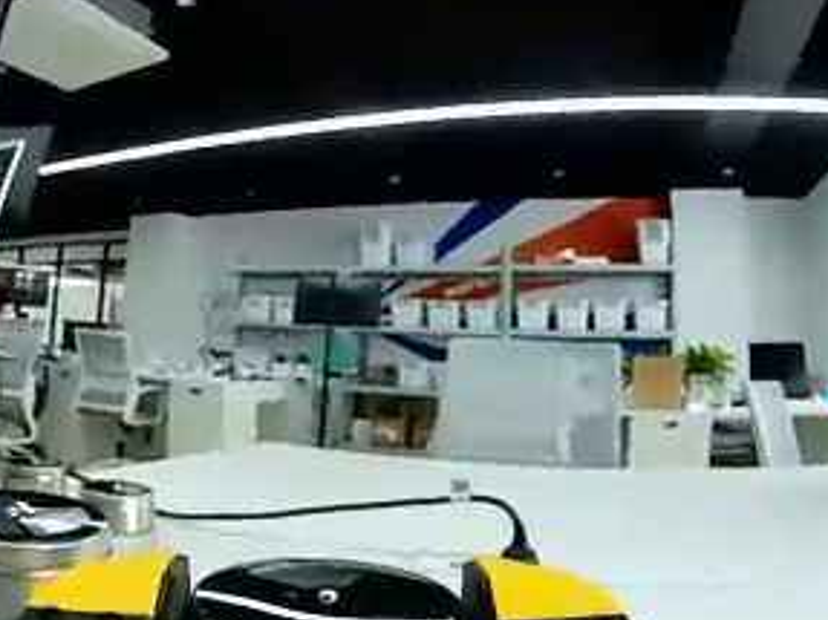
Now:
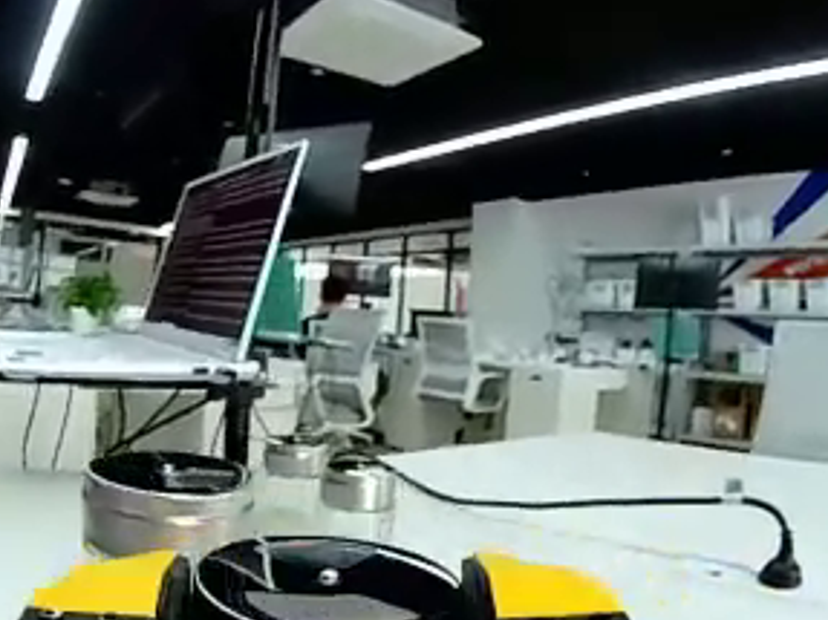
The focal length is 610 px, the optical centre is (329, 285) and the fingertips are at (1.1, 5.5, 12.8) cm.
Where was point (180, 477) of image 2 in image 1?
[36, 521]
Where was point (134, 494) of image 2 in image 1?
out of view
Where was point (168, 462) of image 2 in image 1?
[20, 502]
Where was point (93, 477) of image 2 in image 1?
out of view
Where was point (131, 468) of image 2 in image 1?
out of view
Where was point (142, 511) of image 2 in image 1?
[1, 566]
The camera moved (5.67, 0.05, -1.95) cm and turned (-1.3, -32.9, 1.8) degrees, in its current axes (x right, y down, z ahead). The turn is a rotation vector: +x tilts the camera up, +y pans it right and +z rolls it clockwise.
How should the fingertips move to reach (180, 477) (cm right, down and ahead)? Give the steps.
Match in image 1: (36, 521)
Lens distortion: too large to triangulate
Estimated depth ≈ 17.8 cm
Right of the camera ≈ -4.6 cm
Down from the camera ≈ 5.9 cm
From the fingertips = (right, down, depth) - fingertips = (-4.6, 5.9, 17.8) - (1.1, 5.5, 12.8) = (-5.7, 0.4, 5.0) cm
Would closing now pinch that exact spot? no
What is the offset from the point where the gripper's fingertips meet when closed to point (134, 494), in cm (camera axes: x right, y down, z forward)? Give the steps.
Match in image 1: out of view, so can't triangulate
Estimated depth ≈ 16.2 cm
Right of the camera ≈ -5.6 cm
Down from the camera ≈ 6.0 cm
From the fingertips = (right, down, depth) - fingertips = (-5.6, 6.0, 16.2) - (1.1, 5.5, 12.8) = (-6.7, 0.5, 3.4) cm
Would closing now pinch that exact spot? no
